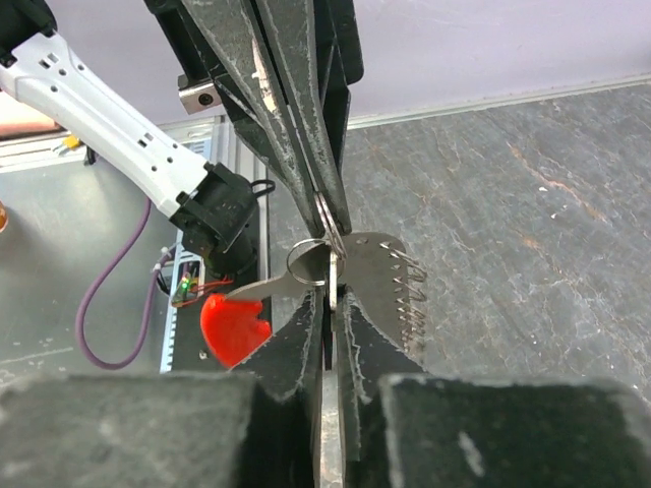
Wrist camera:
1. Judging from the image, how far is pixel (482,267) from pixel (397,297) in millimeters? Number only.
408
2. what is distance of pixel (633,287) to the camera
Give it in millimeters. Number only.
495
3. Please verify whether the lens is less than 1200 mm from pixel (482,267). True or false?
true
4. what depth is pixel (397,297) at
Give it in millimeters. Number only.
162
